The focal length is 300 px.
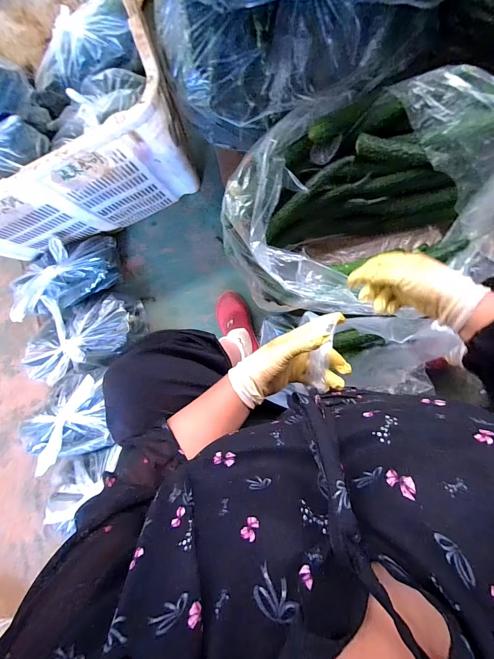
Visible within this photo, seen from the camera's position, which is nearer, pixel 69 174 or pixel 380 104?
pixel 380 104

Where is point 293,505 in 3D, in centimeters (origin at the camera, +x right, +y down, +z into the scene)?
(3.1, 11.7, 19.6)

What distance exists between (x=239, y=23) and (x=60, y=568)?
78.1 centimetres

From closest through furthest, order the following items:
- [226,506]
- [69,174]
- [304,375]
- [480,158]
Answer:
[226,506] < [304,375] < [480,158] < [69,174]

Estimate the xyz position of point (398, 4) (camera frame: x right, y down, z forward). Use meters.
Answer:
(0.242, -0.518, 0.471)

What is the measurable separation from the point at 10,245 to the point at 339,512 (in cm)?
99.5

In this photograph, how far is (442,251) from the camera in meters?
0.59

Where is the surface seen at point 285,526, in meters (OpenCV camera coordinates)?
(0.024, 0.124, 0.187)

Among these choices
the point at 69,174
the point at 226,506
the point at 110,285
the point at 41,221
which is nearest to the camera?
the point at 226,506

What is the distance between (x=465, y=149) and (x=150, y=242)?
80.0cm

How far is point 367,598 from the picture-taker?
148 millimetres

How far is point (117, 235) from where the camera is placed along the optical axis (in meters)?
0.92

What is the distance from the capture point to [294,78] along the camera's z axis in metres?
0.54

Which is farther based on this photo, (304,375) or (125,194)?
(125,194)

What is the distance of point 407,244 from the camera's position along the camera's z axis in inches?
25.35

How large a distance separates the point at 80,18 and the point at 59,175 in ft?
1.23

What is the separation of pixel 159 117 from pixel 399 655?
74.1 centimetres

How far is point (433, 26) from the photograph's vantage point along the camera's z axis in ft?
1.77

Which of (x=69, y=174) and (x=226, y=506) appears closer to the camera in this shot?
(x=226, y=506)

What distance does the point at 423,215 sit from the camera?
2.018 ft

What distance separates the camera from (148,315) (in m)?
0.88

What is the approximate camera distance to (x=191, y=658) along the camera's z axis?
0.14 metres

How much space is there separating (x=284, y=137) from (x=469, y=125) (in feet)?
0.95
